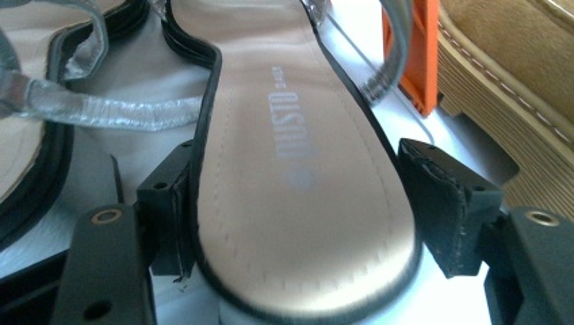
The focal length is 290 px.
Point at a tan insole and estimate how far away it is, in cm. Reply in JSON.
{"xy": [305, 221], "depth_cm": 6.5}
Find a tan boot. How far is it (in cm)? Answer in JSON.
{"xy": [506, 37], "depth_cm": 12.9}
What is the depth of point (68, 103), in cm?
8.2
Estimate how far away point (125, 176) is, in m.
0.125
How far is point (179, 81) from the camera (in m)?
0.157
